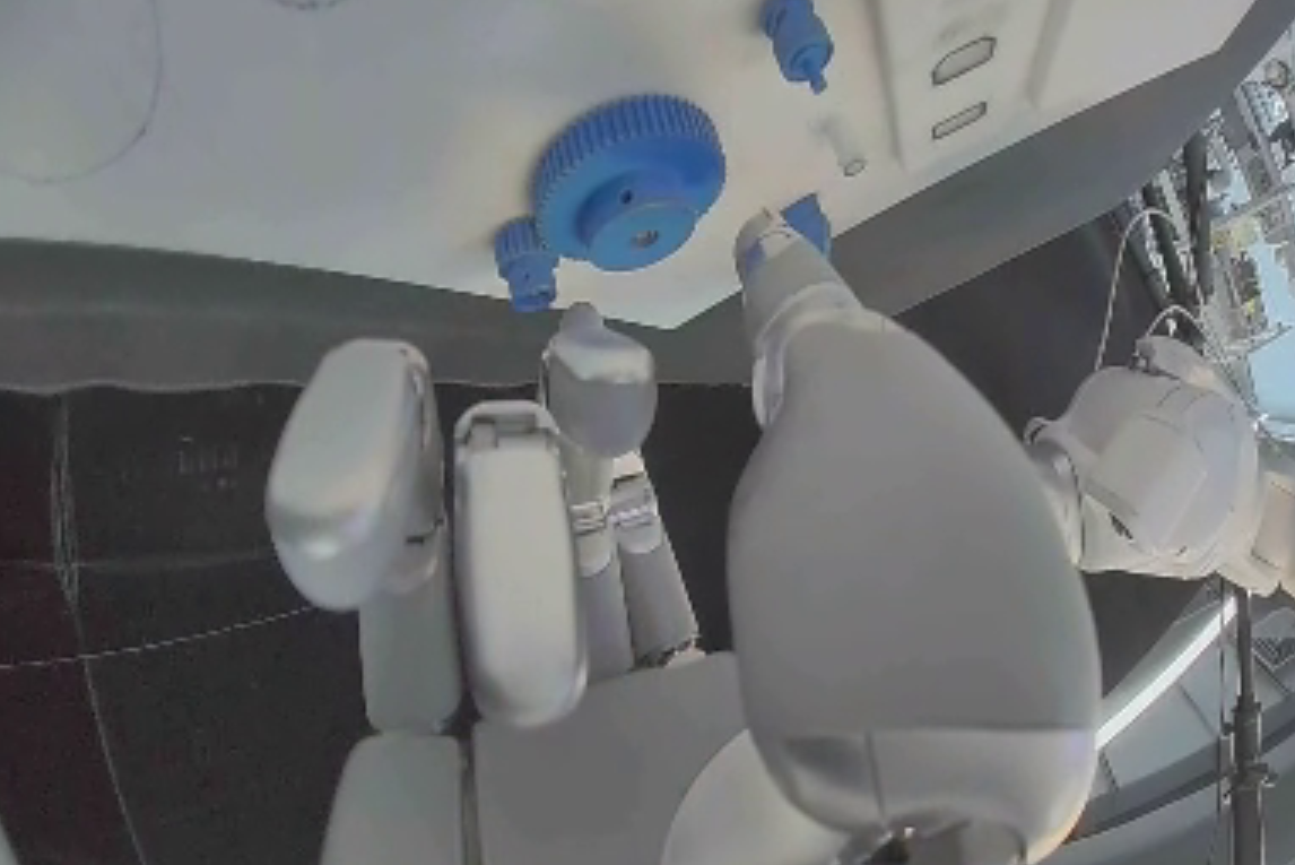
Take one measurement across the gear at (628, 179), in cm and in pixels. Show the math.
Physical span: about 4.6 cm
Opposite edges: (628, 96), (628, 269)
Apparent span = 269 - 96 = 173 px
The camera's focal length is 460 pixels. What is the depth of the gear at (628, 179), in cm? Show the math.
Depth = focal length * physical span / apparent span = 460 * 4.6 / 173 = 12.2 cm
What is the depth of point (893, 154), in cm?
18.3
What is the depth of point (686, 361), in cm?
41.4
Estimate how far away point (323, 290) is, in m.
0.12
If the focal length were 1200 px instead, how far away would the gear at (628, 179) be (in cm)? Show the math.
Depth = focal length * physical span / apparent span = 1200 * 4.6 / 173 = 31.9 cm
